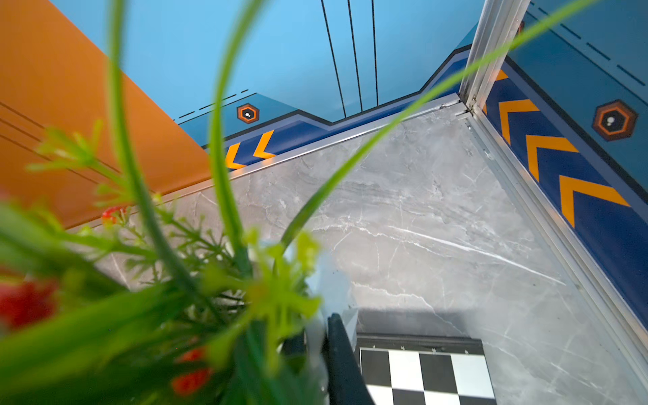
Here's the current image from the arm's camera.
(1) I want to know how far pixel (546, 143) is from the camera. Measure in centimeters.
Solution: Depth: 36.5 cm.
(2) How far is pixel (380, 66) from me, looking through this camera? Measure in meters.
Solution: The depth is 0.433 m.
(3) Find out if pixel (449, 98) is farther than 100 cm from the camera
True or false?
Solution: false
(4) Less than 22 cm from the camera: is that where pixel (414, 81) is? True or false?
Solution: false
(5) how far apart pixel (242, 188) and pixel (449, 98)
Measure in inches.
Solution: It comes to 19.7 in.
